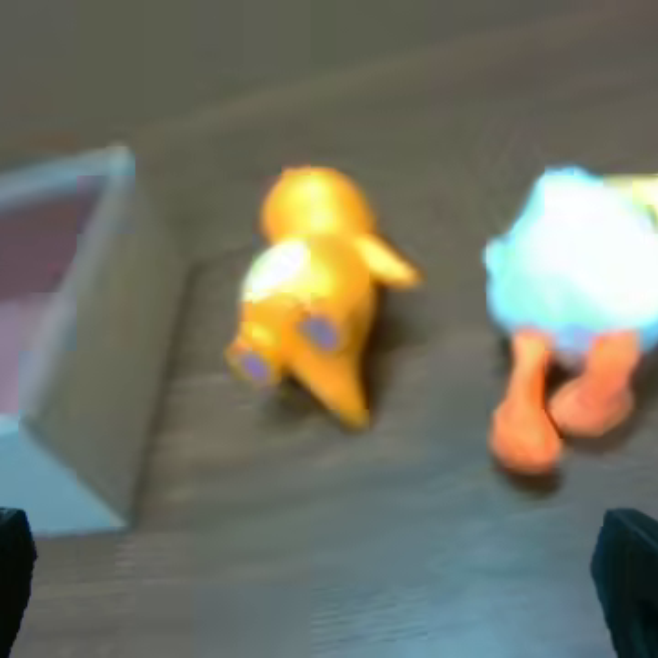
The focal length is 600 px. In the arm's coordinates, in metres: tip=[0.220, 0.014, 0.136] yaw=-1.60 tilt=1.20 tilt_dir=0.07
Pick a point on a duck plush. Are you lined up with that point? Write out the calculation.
Duck plush: at (596, 267)
Spot straight below the gripper: below the image
Offset right in the image ≈ 0.094 m
Offset up in the image ≈ 0.135 m
Image right, in the arm's axes = (cos(yaw), sin(yaw)) = (cos(-1.60), sin(-1.60)) = (-0.029, -1.000)
Image up, in the arm's axes = (-sin(yaw), cos(yaw)) = (1.000, -0.029)
Move = offset right × image right + offset up × image up = 0.094 × (-0.029, -1.000) + 0.135 × (1.000, -0.029) = (0.132, -0.098) m
New position = tip + move = (0.220, 0.014) + (0.132, -0.098) = (0.352, -0.084) m
Distance to move = √(0.132² + (-0.098)²) = 0.164 m
Lined up (within 0.02 m)? 0.164 ≥ 0.02, so no
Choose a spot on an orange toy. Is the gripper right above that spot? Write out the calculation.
Orange toy: at (307, 289)
Spot straight below the gripper: below the image
Offset right in the image ≈ -0.020 m
Offset up in the image ≈ 0.149 m
Image right, in the arm's axes = (cos(yaw), sin(yaw)) = (cos(-1.60), sin(-1.60)) = (-0.029, -1.000)
Image up, in the arm's axes = (-sin(yaw), cos(yaw)) = (1.000, -0.029)
Move = offset right × image right + offset up × image up = -0.020 × (-0.029, -1.000) + 0.149 × (1.000, -0.029) = (0.150, 0.016) m
New position = tip + move = (0.220, 0.014) + (0.150, 0.016) = (0.370, 0.030) m
Distance to move = √(0.150² + 0.016²) = 0.151 m
Lined up (within 0.02 m)? 0.151 ≥ 0.02, so no
